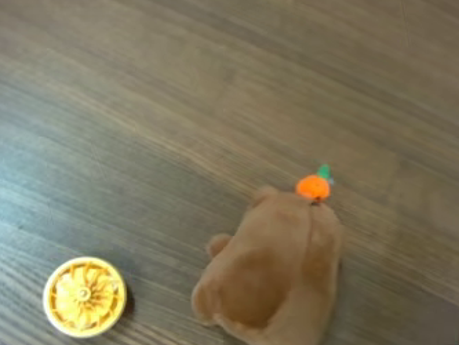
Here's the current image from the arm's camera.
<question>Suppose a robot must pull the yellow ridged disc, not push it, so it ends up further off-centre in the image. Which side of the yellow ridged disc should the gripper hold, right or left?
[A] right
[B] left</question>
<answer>B</answer>
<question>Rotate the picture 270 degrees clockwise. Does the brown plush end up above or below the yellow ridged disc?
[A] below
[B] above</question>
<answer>B</answer>
